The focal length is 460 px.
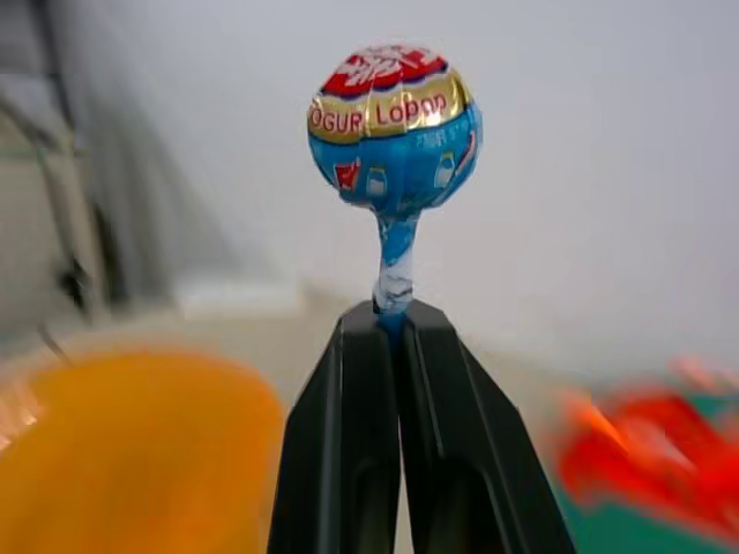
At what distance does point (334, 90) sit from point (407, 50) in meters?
0.01

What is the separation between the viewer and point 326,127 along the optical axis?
86 mm

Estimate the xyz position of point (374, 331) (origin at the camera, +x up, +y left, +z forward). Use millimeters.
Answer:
(-10, -2, 79)

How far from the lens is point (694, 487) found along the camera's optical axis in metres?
0.31

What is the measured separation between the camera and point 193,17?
2.663ft

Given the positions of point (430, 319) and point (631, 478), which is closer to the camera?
point (430, 319)

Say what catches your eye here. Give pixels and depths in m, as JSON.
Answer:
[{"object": "blue lollipop", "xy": [394, 127], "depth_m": 0.079}]

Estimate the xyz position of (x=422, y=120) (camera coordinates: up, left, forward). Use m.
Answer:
(0.027, -0.010, 0.079)

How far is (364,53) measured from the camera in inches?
3.44

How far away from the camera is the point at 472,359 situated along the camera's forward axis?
0.07 meters

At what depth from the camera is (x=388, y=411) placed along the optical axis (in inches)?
2.49

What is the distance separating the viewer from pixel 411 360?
0.07 metres

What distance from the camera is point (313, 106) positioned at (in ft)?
0.29

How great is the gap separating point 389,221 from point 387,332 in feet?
0.07
